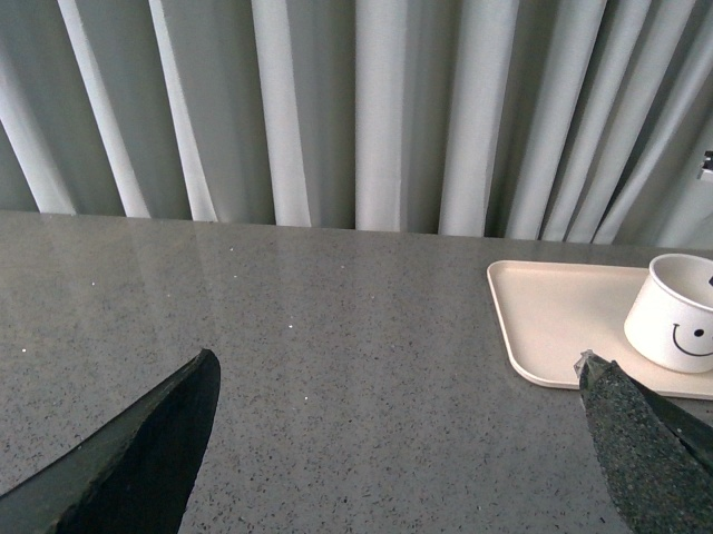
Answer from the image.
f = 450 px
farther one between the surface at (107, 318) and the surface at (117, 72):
surface at (117, 72)
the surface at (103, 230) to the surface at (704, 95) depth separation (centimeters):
15
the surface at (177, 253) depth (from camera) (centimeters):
64
